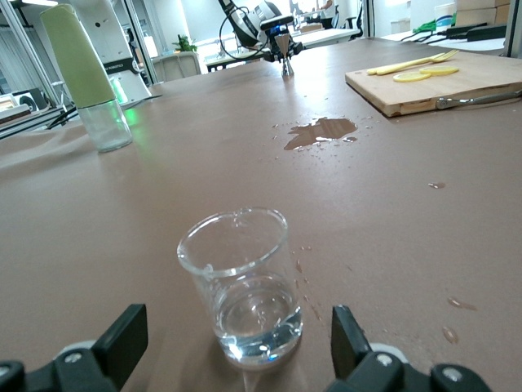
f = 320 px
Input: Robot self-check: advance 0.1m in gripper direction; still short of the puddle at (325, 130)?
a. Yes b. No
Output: a
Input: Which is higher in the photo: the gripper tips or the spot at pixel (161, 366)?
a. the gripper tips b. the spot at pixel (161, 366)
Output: a
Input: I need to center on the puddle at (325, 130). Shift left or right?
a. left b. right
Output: b
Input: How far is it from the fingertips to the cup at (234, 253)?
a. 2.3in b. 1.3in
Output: b
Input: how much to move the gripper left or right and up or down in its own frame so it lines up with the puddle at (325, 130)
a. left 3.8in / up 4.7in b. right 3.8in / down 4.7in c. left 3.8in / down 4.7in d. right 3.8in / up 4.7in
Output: d
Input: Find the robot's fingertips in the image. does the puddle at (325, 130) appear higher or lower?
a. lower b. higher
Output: b
